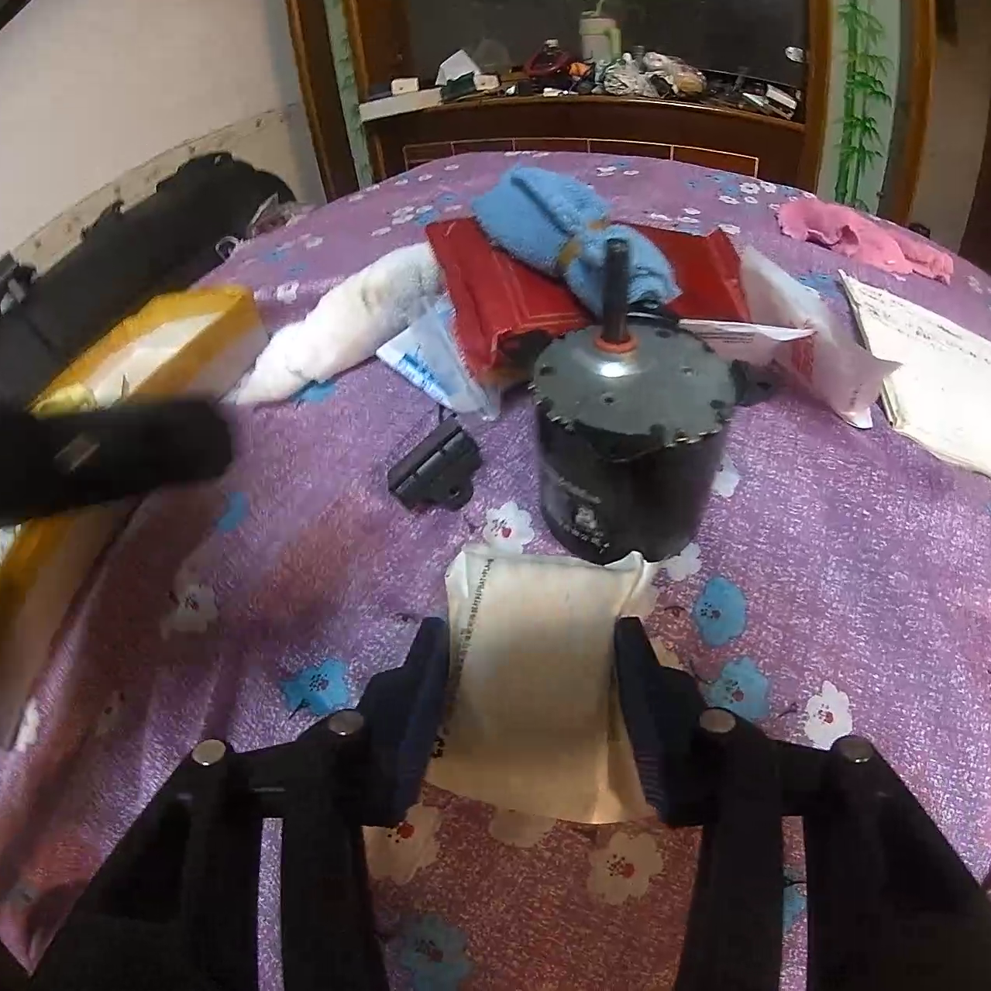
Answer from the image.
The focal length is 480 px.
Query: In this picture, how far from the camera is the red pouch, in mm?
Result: 165 mm
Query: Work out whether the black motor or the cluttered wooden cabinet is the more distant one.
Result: the cluttered wooden cabinet
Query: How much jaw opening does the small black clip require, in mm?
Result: 33 mm
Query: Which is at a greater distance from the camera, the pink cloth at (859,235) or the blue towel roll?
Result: the pink cloth
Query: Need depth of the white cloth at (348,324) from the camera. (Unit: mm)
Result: 209 mm
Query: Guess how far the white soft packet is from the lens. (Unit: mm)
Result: 116 mm
